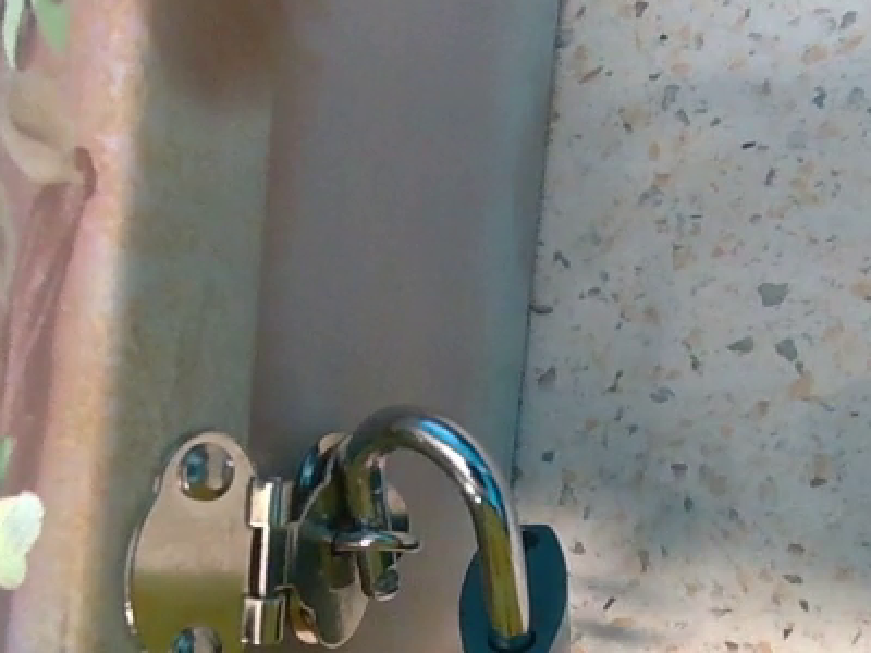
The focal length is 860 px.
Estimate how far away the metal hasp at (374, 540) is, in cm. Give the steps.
True size ≈ 3.4 cm
Edge pixels: (127, 576), (518, 520)
Size in pixels = sqrt((518 - 127)^2 + (576 - 520)^2) = 395 px
Distance = focal length * true size / size in pixels = 860 * 3.4 / 395 = 7.4 cm
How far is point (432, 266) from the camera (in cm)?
10.8
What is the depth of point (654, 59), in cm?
13.8
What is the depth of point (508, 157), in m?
0.126
